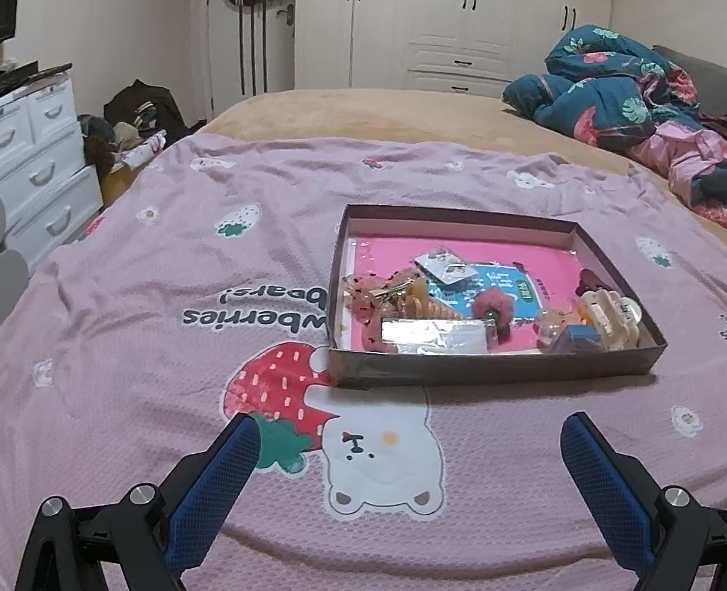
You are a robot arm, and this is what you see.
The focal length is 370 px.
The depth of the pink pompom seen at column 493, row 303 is 30 cm.
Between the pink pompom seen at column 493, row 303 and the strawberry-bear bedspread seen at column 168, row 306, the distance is 30 cm.
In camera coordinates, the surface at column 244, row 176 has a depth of 56 cm.
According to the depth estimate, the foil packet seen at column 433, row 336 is 28 cm from the camera.
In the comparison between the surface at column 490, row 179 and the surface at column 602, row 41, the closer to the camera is the surface at column 490, row 179.
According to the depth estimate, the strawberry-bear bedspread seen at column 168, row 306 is 33 cm from the camera.
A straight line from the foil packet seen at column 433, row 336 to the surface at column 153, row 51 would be 288 cm long.
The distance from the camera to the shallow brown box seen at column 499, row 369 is 26 cm.
